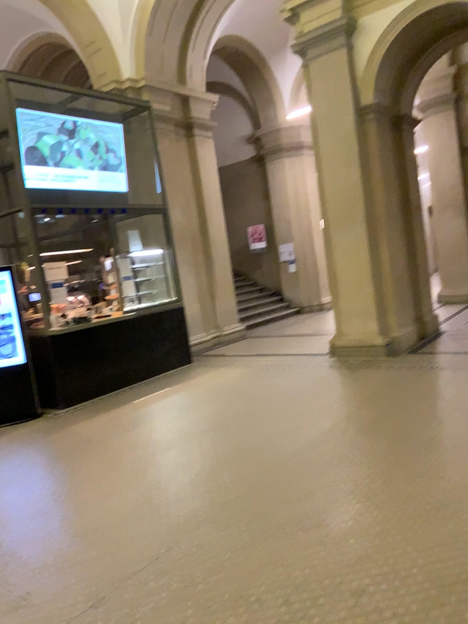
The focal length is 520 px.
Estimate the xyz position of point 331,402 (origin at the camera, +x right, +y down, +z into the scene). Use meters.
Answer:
(0.95, 0.93, 4.97)

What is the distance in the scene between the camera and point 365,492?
3.07 m

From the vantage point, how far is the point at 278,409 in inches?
195

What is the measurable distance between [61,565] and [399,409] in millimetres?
2949

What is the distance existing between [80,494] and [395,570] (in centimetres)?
222

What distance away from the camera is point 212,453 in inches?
159

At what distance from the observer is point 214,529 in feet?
9.50

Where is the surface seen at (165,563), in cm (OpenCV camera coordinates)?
(-34, 130, 261)

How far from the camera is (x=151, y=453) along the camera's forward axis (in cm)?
421

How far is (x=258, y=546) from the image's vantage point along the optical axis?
2.65m

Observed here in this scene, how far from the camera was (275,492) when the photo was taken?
127 inches

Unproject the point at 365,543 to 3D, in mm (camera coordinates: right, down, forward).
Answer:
(650, 1168, 2537)

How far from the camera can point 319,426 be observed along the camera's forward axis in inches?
171

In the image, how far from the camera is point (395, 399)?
4.72 meters

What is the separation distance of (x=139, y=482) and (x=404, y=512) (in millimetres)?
1825
